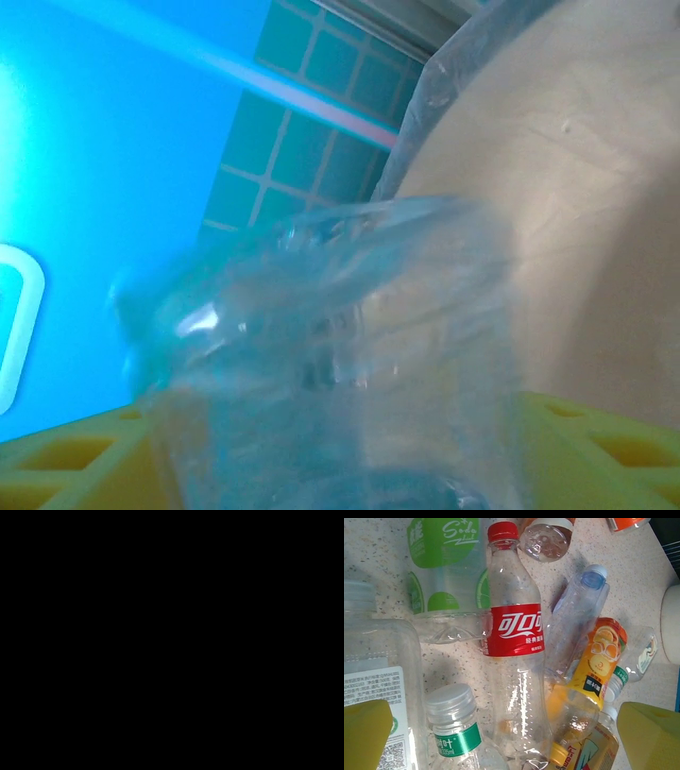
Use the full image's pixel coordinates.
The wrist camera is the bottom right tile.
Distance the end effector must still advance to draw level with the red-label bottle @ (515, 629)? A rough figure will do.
11 cm.
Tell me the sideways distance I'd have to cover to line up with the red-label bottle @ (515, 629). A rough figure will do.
1 cm right.
